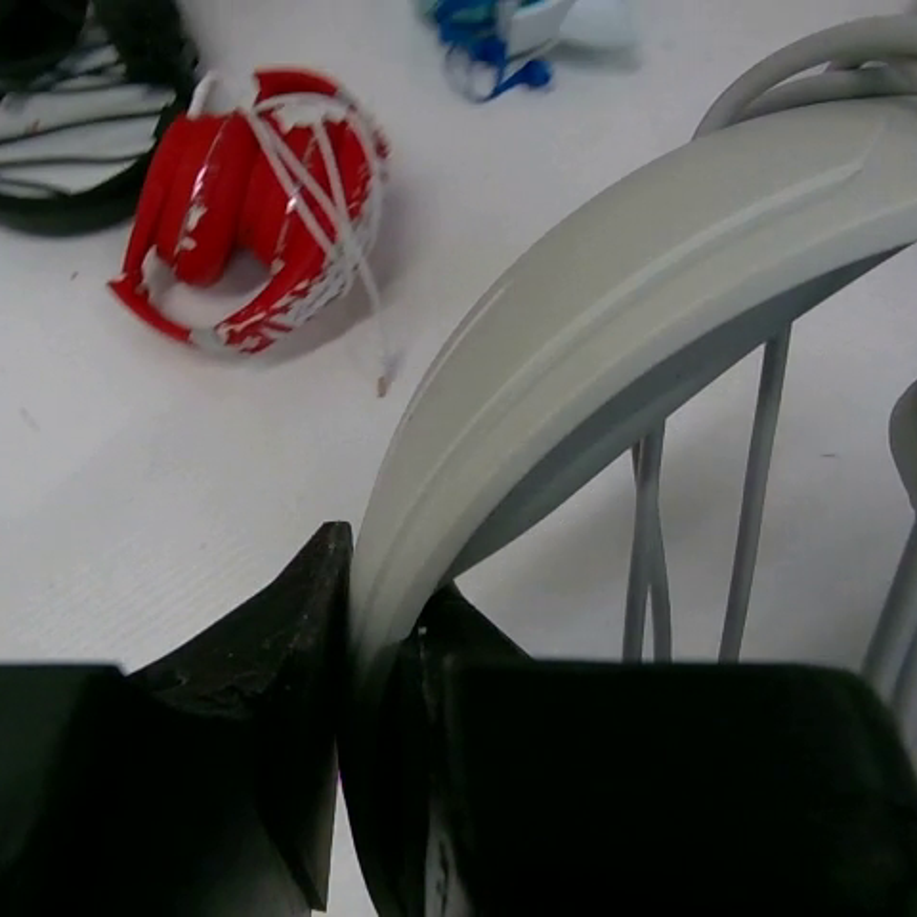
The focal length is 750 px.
Edge to edge, the headphones seen at (277, 176) spans 11.9 cm.
The headphones seen at (277, 176) lies at roughly 36.1 cm from the camera.
